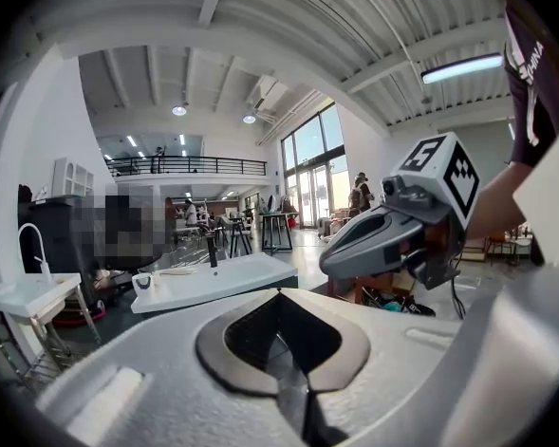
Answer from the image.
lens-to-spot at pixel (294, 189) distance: 624 cm
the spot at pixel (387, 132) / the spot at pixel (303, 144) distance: 360 cm
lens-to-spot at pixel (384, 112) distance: 205 cm
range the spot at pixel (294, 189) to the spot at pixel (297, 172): 76 cm
